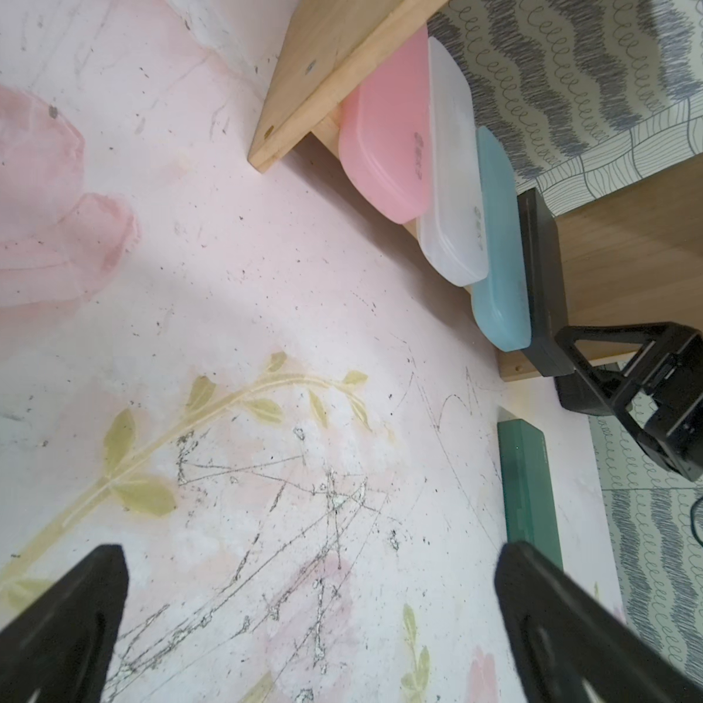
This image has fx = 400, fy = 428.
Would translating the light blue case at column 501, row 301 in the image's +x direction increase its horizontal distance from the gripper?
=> yes
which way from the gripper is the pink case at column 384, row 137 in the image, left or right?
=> right
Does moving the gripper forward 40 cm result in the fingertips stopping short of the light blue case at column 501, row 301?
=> no
